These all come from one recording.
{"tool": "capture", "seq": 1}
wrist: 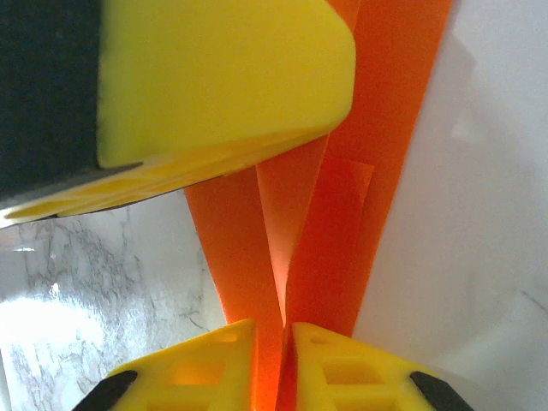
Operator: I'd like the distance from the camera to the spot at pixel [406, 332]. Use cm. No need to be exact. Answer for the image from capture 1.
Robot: Roughly 8 centimetres.
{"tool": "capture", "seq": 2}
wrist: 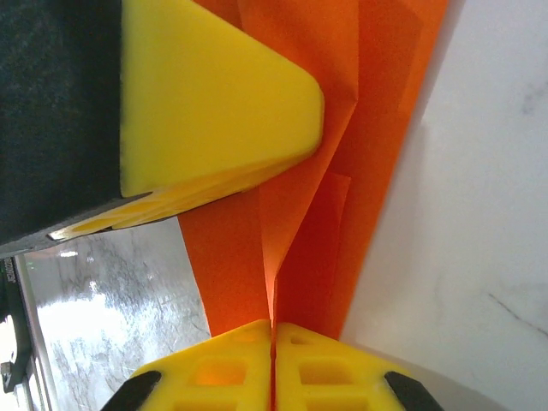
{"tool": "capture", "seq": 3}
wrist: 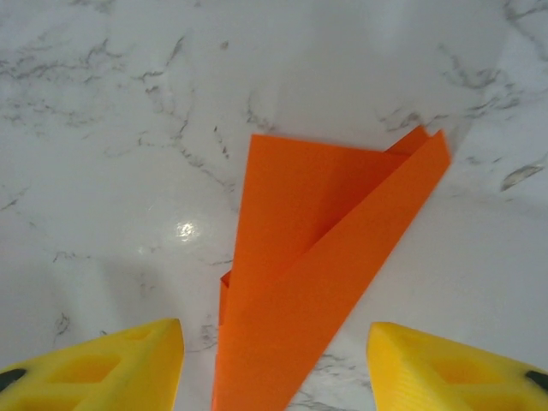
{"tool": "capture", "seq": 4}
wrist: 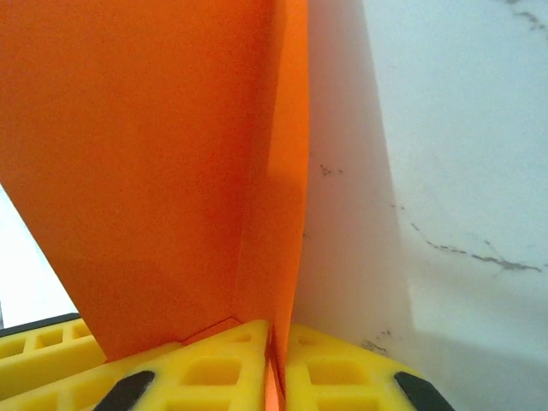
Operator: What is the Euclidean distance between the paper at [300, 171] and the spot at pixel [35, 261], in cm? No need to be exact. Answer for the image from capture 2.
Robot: Roughly 29 centimetres.
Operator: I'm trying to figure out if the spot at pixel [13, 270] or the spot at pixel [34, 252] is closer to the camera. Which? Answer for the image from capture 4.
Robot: Should be the spot at pixel [34, 252].
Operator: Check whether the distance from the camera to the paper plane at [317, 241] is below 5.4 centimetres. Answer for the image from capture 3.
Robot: no
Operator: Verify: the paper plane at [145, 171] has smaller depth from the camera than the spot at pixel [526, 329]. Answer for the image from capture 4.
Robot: no
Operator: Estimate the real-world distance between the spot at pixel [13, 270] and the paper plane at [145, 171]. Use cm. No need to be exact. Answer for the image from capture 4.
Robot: Roughly 43 centimetres.
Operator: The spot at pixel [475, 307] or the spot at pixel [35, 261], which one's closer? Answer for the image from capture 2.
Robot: The spot at pixel [475, 307], I think.
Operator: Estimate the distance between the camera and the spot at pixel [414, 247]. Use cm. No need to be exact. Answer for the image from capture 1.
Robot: The camera is 8 centimetres from the spot at pixel [414, 247].
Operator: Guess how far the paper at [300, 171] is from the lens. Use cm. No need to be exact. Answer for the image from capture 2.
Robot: It's 8 centimetres away.
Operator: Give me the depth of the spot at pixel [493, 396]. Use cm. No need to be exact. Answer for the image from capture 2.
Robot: Maybe 6 centimetres.
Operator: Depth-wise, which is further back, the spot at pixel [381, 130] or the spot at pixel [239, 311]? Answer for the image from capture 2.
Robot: Farther: the spot at pixel [239, 311]
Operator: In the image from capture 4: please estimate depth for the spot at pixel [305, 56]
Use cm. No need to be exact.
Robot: Roughly 8 centimetres from the viewpoint.
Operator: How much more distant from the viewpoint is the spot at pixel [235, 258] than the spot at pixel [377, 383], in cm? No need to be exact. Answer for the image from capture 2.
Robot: Looks like 5 centimetres.
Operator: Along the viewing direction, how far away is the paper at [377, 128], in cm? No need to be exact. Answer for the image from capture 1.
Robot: Approximately 9 centimetres.
